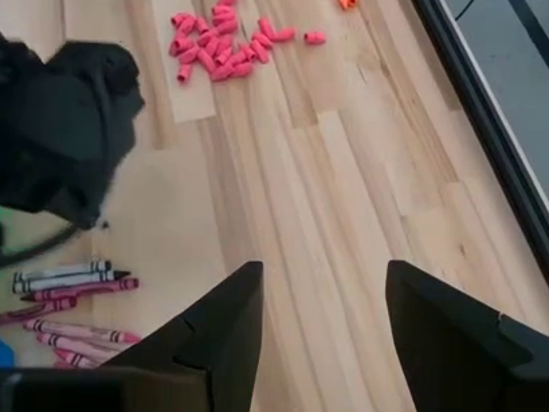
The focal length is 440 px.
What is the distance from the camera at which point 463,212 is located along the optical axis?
405mm

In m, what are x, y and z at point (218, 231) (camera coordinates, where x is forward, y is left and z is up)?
(0.385, 0.049, -0.022)

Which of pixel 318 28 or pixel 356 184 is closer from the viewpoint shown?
pixel 356 184

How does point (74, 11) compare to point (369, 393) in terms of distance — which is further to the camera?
point (74, 11)

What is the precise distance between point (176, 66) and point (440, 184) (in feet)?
0.95

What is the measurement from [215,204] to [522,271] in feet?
0.93

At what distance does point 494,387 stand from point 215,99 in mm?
408

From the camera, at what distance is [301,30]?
0.48 m

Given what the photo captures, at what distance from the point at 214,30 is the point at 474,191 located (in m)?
0.31

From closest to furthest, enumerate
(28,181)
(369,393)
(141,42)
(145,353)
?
(145,353), (28,181), (369,393), (141,42)

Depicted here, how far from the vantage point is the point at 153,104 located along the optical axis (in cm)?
43.1

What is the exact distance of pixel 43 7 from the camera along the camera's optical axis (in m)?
0.47

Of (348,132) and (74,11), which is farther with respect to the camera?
(74,11)

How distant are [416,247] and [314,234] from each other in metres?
0.09

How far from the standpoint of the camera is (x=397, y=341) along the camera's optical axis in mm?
98

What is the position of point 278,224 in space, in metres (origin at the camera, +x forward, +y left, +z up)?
(0.390, -0.004, -0.017)

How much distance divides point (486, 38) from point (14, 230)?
173.0cm

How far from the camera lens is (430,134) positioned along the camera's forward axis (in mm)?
435

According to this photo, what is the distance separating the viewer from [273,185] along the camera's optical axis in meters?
0.40

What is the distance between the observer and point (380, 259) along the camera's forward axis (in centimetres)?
38.3

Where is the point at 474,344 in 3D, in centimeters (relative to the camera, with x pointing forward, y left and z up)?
(6.6, -3.1, -2.1)

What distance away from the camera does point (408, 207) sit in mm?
404

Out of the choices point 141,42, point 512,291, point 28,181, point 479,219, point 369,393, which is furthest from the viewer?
point 141,42
